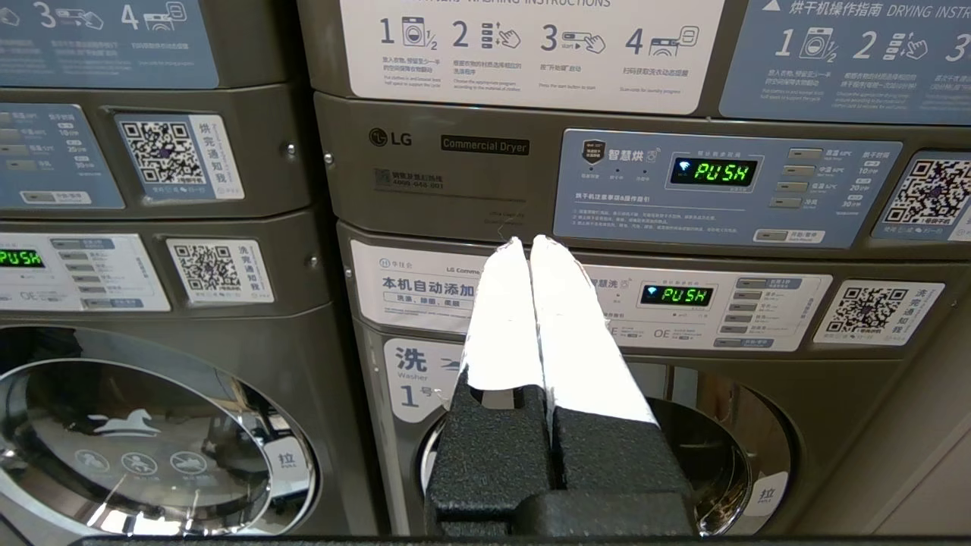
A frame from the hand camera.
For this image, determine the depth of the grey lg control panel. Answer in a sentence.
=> The depth is 0.430 meters.
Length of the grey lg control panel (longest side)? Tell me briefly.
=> Around 0.283 meters, longest side.
